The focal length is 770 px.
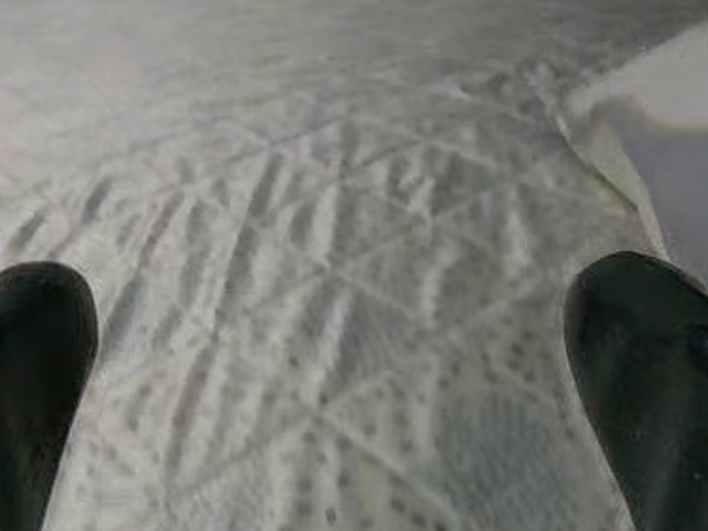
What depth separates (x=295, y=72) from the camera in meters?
0.826

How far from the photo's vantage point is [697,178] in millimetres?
430

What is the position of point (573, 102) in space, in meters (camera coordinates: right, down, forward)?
(0.174, -0.130, 0.628)

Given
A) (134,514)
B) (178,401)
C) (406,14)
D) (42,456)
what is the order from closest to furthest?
1. (42,456)
2. (134,514)
3. (178,401)
4. (406,14)

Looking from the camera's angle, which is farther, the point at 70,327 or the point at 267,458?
the point at 267,458

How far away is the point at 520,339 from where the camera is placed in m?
0.461

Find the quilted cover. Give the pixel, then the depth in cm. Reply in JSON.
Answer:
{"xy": [303, 299], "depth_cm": 50.4}

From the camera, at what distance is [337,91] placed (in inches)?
30.65

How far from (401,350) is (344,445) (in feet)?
0.257

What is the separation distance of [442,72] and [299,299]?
1.255ft

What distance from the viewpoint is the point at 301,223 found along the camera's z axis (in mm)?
579

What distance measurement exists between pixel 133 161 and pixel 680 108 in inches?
17.80

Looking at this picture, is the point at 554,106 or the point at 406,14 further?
the point at 406,14

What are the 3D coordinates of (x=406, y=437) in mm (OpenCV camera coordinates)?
(27, 89, 402)

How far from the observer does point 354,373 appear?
44.4cm

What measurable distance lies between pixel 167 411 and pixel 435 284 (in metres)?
0.190

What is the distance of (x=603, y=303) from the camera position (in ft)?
0.308

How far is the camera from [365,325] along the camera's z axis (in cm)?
47.7
